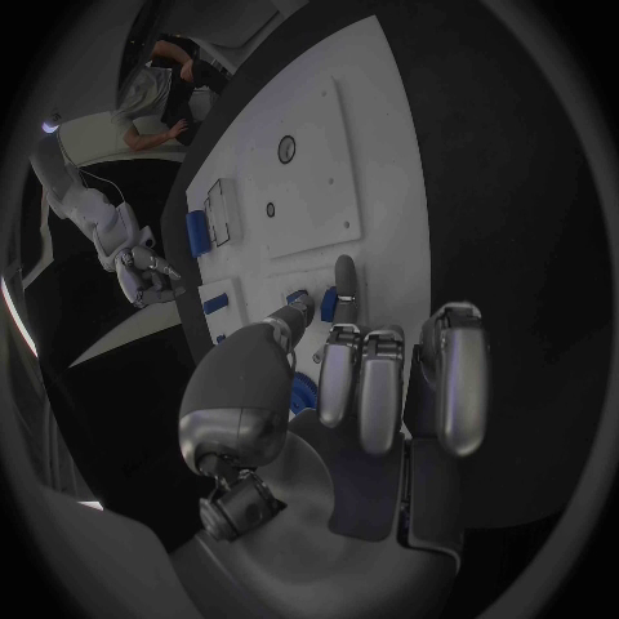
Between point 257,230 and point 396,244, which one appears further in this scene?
point 257,230

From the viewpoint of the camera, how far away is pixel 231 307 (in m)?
0.251

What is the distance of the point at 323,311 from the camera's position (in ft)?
0.459

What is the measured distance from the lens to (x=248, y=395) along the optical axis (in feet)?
0.192

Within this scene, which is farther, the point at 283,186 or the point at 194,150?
the point at 194,150

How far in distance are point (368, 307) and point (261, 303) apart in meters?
0.140

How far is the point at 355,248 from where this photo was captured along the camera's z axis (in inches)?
5.39

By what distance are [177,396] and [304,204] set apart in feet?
5.340

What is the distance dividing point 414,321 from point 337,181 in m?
0.106

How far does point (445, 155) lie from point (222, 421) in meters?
0.174

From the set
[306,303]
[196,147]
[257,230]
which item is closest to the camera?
[306,303]

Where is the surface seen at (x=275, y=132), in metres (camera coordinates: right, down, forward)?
(-0.037, -0.137, 0.134)

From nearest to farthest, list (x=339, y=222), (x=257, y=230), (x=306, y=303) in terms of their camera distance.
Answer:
(x=339, y=222), (x=306, y=303), (x=257, y=230)

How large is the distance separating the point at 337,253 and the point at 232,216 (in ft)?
0.464

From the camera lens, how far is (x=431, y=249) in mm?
109

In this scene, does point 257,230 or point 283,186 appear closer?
point 283,186

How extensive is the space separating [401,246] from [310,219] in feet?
0.250

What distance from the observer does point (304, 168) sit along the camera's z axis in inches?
5.12

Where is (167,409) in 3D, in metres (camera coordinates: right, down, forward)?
(-1.183, 0.644, 1.031)

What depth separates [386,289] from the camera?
0.132 meters

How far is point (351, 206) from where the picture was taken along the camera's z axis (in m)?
0.121

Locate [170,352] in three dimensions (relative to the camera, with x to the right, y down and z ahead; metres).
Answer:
(-1.145, 0.275, 1.118)

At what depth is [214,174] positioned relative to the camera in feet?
0.696
